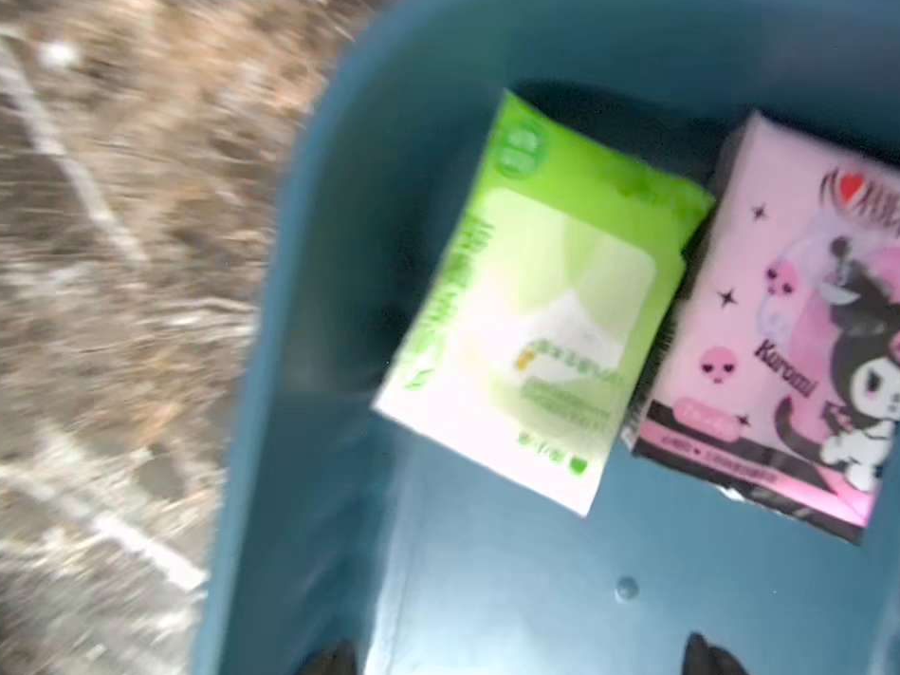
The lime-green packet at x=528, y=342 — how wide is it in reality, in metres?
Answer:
approximately 0.048 metres
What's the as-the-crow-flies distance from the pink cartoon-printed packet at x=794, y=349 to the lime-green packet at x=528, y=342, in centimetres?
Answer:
approximately 5.5 centimetres
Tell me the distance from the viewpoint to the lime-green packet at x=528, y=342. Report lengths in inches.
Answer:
approximately 5.4 inches
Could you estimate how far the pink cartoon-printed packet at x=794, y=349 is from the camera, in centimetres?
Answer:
approximately 13.1 centimetres
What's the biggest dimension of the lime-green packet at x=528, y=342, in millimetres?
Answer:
approximately 69 millimetres
